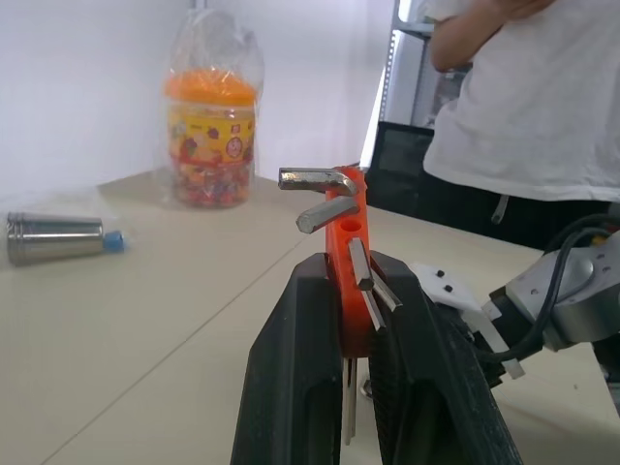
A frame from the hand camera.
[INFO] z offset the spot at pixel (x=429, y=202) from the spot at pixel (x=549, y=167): 0.139m.
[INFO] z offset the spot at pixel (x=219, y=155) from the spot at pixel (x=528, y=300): 0.342m.
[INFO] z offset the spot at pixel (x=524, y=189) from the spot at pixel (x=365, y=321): 0.654m.
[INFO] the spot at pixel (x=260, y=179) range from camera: 0.802m.
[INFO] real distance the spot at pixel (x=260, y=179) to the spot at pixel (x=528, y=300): 0.630m.
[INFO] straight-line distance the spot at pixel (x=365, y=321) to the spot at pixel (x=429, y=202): 0.813m.
